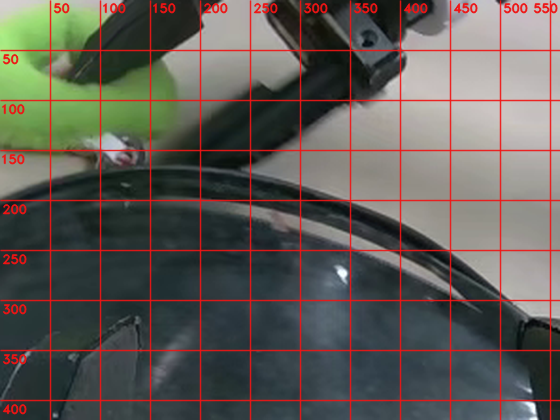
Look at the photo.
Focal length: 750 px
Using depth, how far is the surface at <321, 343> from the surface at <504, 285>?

3.2 inches

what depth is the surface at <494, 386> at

8.3 inches

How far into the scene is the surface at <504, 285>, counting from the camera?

10.0 inches

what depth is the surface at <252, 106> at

9.8 inches

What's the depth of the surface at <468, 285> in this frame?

9.1 inches

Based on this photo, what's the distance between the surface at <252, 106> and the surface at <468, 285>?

3.6 inches

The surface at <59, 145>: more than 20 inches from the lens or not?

No

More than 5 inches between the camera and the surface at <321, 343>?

Yes

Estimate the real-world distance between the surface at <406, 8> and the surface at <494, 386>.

4.7 inches

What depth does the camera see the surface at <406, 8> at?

9.5 inches

